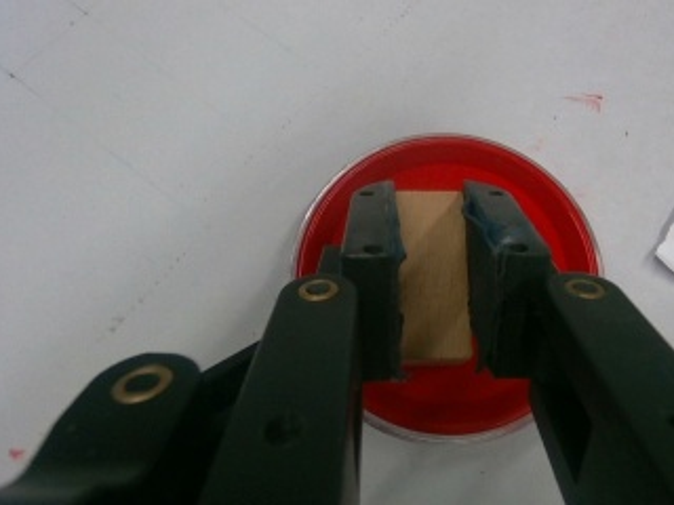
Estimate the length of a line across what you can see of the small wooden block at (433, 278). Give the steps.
Actual size ≈ 3.4 cm
Endpoints: (429, 192), (438, 363)
Size in the image = sqrt((438 - 429)^2 + (363 - 192)^2) = 171 px
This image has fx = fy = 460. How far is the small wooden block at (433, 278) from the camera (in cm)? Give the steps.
Depth = focal length * actual size / size in the image = 460 * 3.4 / 171 = 9.1 cm
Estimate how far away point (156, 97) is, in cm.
14.1
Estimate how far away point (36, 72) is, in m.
0.143
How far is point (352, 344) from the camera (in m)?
0.064
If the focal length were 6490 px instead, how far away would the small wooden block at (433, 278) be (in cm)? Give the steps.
Depth = focal length * actual size / size in the image = 6490 * 3.4 / 171 = 129.0 cm
